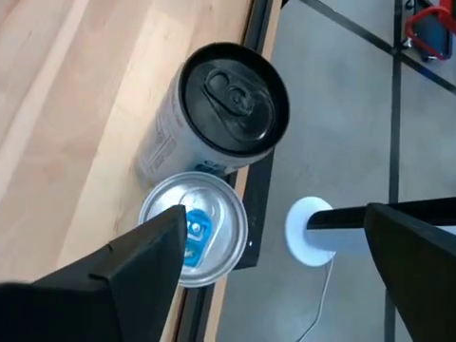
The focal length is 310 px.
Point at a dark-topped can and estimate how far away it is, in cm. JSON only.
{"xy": [218, 128], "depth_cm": 13.2}
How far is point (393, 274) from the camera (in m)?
0.089
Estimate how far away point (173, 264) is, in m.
0.093
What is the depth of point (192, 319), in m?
0.250
